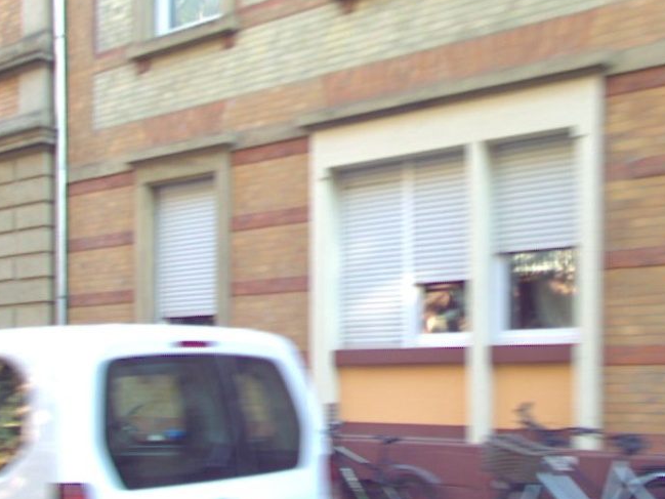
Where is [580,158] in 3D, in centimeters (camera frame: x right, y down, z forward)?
(195, -68, 819)

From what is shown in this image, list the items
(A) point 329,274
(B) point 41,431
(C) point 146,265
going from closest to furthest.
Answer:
1. (B) point 41,431
2. (A) point 329,274
3. (C) point 146,265

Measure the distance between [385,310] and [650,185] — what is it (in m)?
2.72

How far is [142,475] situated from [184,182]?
7.63m

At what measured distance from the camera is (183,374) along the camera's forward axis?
4.19 m

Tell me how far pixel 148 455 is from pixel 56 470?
0.37 meters

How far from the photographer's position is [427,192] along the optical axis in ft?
30.6

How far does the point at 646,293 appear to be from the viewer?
7.84 metres

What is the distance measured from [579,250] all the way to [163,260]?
193 inches

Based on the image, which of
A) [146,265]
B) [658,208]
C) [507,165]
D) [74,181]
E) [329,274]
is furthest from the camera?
[74,181]

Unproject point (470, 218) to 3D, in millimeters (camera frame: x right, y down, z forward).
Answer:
(1174, -239, 8797)

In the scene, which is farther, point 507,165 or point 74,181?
point 74,181

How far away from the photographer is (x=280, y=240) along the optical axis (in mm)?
10241

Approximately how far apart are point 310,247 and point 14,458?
612 cm

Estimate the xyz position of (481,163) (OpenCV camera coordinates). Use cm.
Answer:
(126, -69, 882)

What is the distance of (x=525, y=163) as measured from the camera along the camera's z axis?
8768 mm

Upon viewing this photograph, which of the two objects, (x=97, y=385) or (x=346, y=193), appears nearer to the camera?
(x=97, y=385)

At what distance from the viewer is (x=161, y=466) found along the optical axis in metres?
3.94

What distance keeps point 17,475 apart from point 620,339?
5.31m

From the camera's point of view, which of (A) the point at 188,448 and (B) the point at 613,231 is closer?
(A) the point at 188,448

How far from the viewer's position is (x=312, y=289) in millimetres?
9824

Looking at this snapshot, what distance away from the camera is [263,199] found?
1044 cm

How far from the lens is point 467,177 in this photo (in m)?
9.10
